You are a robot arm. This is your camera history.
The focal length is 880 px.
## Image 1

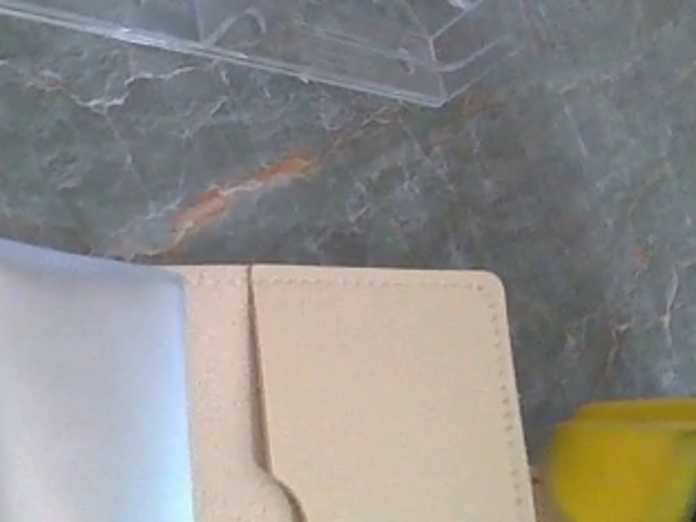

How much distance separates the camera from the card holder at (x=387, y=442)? around 6.9 inches
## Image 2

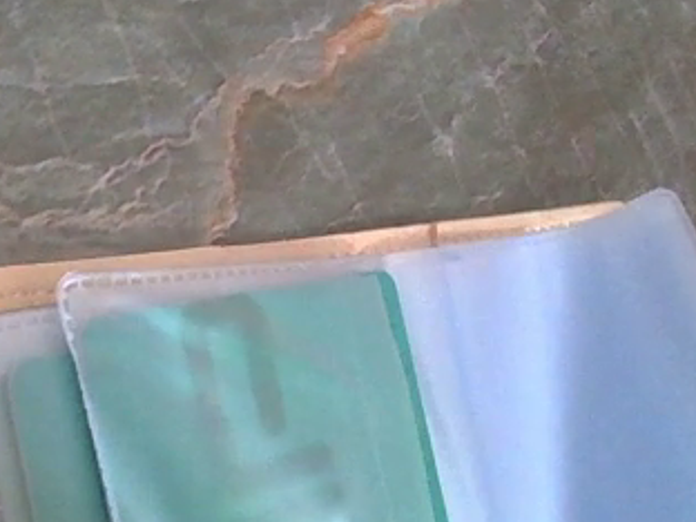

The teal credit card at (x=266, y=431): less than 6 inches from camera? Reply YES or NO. YES
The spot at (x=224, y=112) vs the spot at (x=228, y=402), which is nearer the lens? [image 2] the spot at (x=228, y=402)
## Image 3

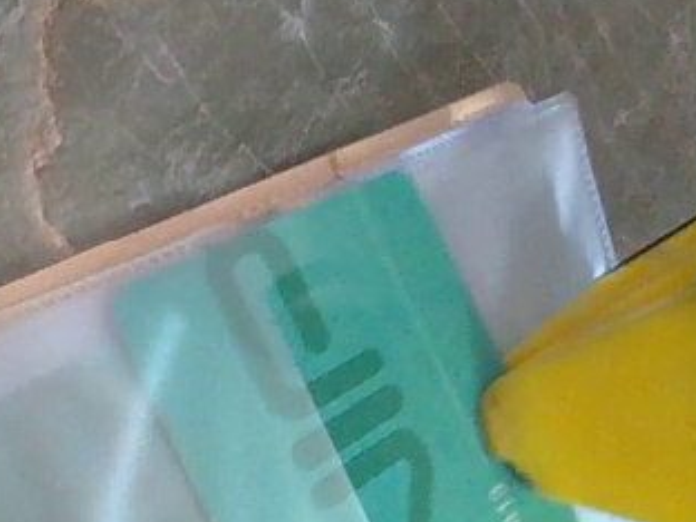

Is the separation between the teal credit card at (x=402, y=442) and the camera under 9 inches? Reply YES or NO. YES
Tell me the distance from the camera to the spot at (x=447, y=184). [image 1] around 10.5 inches
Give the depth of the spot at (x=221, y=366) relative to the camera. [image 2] around 4.3 inches
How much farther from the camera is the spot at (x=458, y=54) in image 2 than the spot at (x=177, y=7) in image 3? 1.7 inches
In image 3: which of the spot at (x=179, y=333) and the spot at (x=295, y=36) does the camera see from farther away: the spot at (x=295, y=36)
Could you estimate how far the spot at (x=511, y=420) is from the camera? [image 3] around 5.1 inches
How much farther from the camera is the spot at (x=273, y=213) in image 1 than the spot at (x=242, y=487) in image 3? 3.9 inches
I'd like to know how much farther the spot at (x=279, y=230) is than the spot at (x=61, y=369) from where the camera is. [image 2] around 1.4 inches
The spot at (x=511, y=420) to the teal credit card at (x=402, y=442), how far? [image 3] around 0.7 inches
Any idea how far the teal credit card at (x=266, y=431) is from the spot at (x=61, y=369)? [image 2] around 1.1 inches
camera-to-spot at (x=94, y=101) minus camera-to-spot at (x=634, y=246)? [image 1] around -7.4 inches
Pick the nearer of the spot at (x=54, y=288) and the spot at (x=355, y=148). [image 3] the spot at (x=54, y=288)
